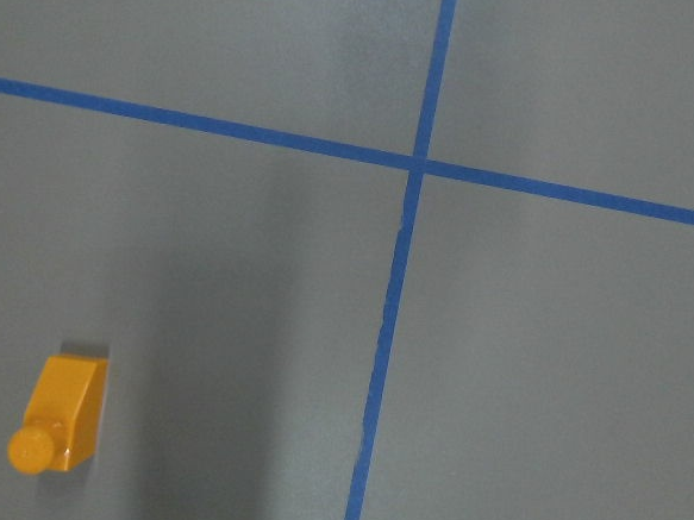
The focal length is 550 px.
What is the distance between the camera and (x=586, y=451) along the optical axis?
37.0cm

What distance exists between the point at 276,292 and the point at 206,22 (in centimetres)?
19.1

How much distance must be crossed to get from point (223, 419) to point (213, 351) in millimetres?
45

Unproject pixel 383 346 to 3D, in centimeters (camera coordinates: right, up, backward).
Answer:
(2.5, -5.9, -37.1)

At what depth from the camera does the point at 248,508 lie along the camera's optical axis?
1.196 ft

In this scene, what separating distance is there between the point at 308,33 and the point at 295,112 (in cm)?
5.5

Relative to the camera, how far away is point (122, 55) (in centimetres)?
37.6

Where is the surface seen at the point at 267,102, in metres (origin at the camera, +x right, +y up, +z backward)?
(-0.054, 0.107, -0.376)

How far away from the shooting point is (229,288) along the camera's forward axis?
1.216ft

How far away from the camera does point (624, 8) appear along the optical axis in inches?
15.09

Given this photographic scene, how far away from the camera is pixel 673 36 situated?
383mm

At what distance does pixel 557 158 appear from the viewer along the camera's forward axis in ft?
1.241

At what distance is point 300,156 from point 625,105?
22.8cm

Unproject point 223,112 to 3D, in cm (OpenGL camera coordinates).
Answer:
(-8.4, 10.1, -37.5)

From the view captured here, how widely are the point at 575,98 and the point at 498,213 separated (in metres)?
0.098

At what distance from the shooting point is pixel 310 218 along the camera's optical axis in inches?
14.71

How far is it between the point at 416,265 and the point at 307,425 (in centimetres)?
12.9

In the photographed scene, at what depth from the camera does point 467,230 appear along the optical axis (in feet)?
1.231
